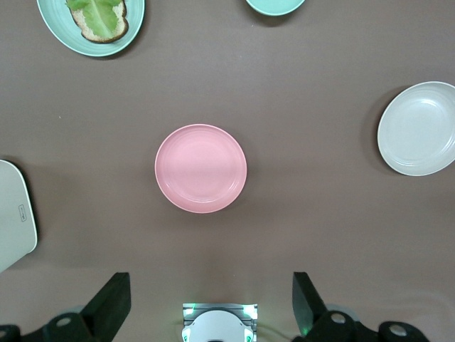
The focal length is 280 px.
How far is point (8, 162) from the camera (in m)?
0.592
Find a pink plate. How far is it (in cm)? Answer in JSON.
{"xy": [201, 168], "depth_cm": 61.3}
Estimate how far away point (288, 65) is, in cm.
55.7
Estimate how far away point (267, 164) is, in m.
0.614
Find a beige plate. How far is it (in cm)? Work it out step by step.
Location: (418, 128)
Edge pixels: (415, 85), (415, 176)
Span in pixels = 176 - 85 = 91 px
True span ≈ 19.4 cm
Distance from the camera = focal length × true span / span in pixels = 280 × 19.4 / 91 = 59.7 cm
